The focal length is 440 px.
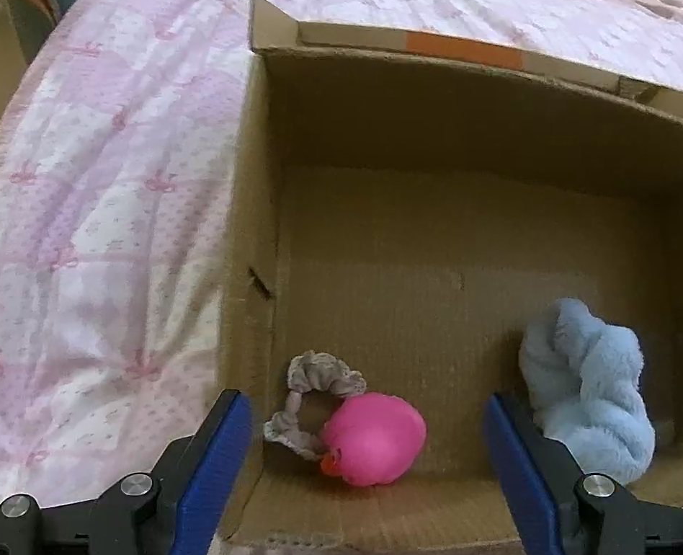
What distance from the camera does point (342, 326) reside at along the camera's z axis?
0.240 meters

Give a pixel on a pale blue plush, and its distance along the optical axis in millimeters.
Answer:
[588,395], 181 millimeters

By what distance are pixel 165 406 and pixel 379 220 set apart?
16.0 cm

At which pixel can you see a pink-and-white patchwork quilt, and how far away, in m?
[120, 222], 0.272 m

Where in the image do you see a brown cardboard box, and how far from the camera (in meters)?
(516, 135), 0.206 meters

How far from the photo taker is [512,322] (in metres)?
0.244

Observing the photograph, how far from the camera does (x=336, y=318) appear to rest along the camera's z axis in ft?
0.791

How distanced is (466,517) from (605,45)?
68.4 cm

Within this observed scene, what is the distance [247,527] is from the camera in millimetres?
135

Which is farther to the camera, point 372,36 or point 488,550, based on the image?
point 372,36

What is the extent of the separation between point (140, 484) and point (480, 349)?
0.668 ft

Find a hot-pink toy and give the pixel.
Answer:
(376, 440)

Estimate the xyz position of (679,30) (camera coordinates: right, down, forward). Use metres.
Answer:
(0.740, -0.555, 0.656)

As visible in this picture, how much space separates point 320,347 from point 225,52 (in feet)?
1.025

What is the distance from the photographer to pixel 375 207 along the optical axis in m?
0.256

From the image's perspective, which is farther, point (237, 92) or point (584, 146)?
point (237, 92)

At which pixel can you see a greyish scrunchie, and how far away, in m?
[318, 377], 0.224 m

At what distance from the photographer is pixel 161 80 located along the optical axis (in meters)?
0.344

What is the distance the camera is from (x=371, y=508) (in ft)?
0.548

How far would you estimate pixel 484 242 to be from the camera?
25.4 cm

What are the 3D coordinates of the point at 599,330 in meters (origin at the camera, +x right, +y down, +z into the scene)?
(0.126, 0.026, 0.190)

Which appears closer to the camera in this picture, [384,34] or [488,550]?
[488,550]
